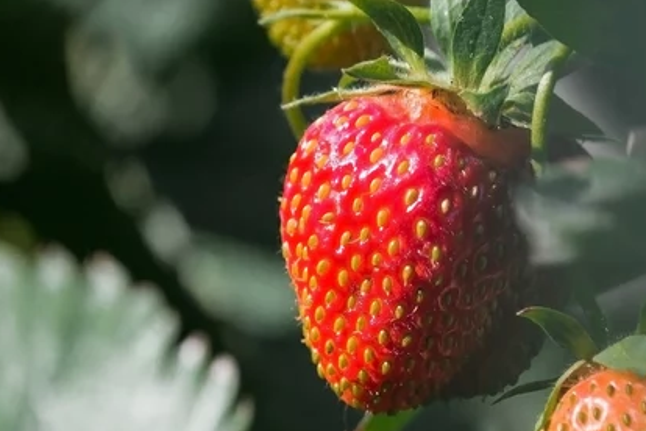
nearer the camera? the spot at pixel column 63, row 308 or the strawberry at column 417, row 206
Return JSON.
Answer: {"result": "strawberry at column 417, row 206"}
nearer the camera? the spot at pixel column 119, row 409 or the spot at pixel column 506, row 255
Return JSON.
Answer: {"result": "spot at pixel column 506, row 255"}
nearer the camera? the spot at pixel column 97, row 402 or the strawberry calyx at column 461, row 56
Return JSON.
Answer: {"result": "strawberry calyx at column 461, row 56"}
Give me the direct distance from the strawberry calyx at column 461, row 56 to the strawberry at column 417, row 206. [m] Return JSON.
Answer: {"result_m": 0.017}
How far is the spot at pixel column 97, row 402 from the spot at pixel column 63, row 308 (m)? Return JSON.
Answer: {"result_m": 0.021}
